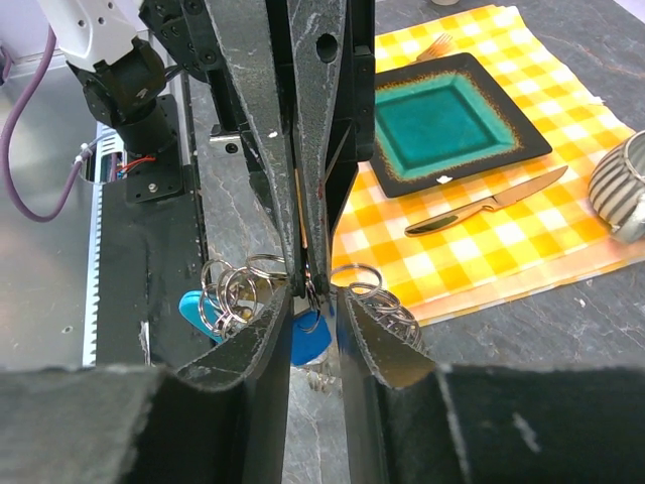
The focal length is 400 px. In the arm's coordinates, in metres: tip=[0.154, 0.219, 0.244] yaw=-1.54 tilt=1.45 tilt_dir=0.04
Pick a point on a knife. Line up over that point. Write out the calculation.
Knife: pixel (522, 191)
Where the gripper would land: (315, 297)
Gap right in the image ~ 0.219 m
Gap up in the image ~ 0.227 m
Image right, in the arm's axes = (cos(yaw), sin(yaw)) = (cos(-1.54), sin(-1.54)) = (0.031, -1.000)
Image up, in the arm's axes = (-sin(yaw), cos(yaw)) = (1.000, 0.031)
Move = gap right * image right + gap up * image up = 0.219 * (0.031, -1.000) + 0.227 * (1.000, 0.031) = (0.234, -0.212) m
Target = tip + move = (0.154, 0.219) + (0.234, -0.212) = (0.388, 0.007) m
Distance to move = sqrt(0.234**2 + (-0.212)**2) = 0.316 m
Lined up before the move (within 0.02 m)? 0.316 >= 0.02, so no
